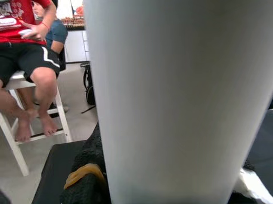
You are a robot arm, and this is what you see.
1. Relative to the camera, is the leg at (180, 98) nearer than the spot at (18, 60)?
yes
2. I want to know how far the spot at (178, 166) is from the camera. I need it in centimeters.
6.6 cm
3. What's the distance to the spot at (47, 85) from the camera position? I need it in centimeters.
90.7 cm
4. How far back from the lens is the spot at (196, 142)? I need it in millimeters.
62 mm
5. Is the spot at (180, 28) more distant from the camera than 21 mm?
yes
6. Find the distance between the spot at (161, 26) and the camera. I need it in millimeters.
50 mm
